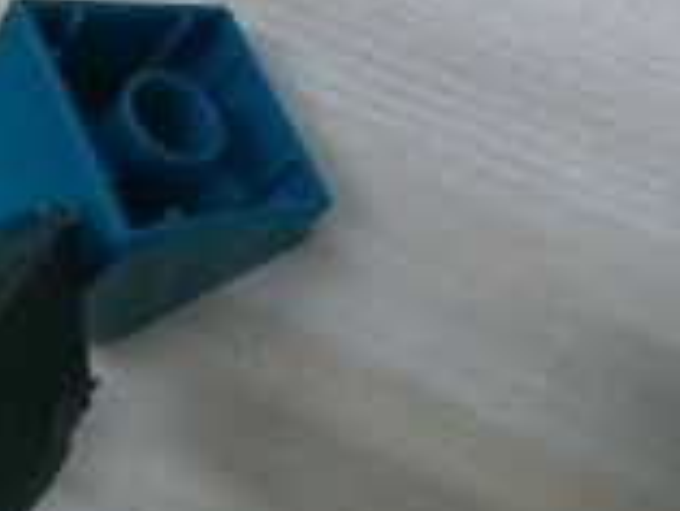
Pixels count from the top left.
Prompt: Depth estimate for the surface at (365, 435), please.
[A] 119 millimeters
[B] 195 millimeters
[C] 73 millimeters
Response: [A]

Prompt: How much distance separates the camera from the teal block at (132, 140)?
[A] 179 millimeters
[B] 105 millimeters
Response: [B]

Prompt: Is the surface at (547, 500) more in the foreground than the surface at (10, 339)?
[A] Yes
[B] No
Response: [B]

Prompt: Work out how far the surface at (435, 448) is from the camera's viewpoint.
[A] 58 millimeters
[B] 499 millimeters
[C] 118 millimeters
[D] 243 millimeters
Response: [C]

